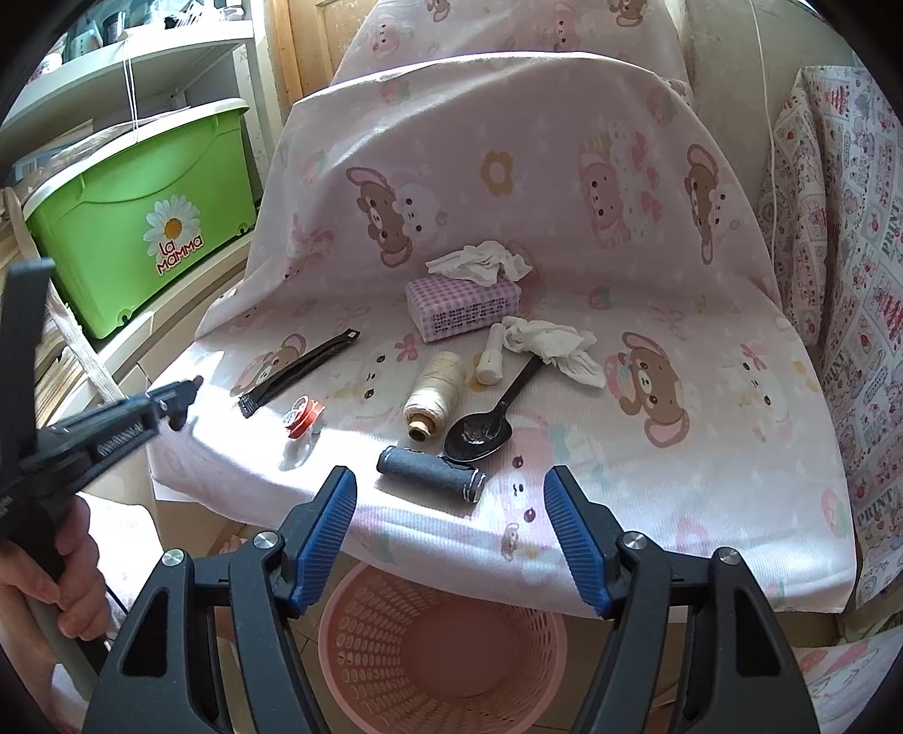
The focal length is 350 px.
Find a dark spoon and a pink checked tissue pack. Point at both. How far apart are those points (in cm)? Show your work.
Dark spoon: at (478, 434), depth ≈ 16.5 cm
Pink checked tissue pack: at (443, 306), depth ≈ 22.2 cm
Offset across the image ≈ 7.6 cm
Depth offset = 22.2 − 16.5 = 5.7 cm
Total distance = √(offset across the image² + depth offset²) = √(7.6² + 5.7²) = 9.5 cm
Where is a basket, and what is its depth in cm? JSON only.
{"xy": [412, 658], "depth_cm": 39.2}
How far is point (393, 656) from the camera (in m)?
0.367
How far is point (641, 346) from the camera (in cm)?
21.3
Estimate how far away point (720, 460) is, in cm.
14.0
